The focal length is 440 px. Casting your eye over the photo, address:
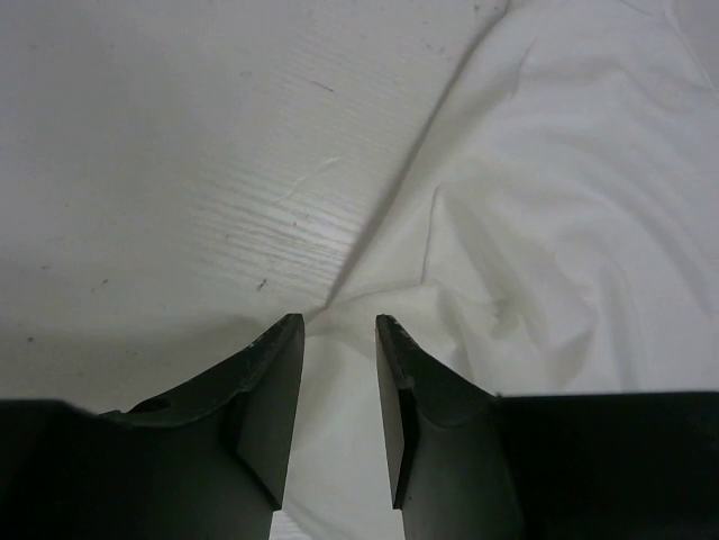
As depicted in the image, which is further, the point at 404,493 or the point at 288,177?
the point at 288,177

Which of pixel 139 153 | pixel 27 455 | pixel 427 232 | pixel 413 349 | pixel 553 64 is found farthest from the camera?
pixel 553 64

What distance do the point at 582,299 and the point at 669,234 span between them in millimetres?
97

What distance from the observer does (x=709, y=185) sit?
0.314 meters

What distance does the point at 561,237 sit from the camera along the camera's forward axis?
248mm

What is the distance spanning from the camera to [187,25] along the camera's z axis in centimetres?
16.2

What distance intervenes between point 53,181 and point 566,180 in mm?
248

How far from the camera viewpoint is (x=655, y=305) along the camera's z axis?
287mm

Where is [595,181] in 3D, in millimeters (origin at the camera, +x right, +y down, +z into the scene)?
(147, -57, 261)

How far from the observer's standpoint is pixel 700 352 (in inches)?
12.26

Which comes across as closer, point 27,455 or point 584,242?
point 27,455

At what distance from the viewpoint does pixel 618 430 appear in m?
0.032

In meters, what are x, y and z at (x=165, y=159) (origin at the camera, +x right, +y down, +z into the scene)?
(-0.068, -0.043, 0.160)

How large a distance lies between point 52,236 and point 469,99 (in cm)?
19.1

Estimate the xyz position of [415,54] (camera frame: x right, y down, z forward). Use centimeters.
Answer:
(3.0, -10.4, 20.5)

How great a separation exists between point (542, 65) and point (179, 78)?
0.192 meters

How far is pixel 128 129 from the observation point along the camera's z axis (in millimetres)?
154

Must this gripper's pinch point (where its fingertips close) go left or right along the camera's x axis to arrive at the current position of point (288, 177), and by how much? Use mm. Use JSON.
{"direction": "left", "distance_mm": 21}

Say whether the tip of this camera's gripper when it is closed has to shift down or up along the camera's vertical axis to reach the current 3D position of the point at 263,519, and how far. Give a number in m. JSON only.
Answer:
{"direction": "down", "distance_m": 0.036}

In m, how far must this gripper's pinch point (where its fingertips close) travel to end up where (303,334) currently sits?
0.029

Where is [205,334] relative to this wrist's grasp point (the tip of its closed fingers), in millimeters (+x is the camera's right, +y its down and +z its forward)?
(-51, 6, 17)

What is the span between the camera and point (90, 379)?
0.493ft

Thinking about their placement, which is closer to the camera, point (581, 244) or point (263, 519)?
point (263, 519)

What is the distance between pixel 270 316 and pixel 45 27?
0.125 m

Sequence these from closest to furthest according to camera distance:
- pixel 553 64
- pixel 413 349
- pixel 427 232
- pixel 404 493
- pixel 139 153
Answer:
1. pixel 404 493
2. pixel 413 349
3. pixel 139 153
4. pixel 427 232
5. pixel 553 64

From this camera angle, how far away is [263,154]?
175 mm

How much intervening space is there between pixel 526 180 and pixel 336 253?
11.9cm
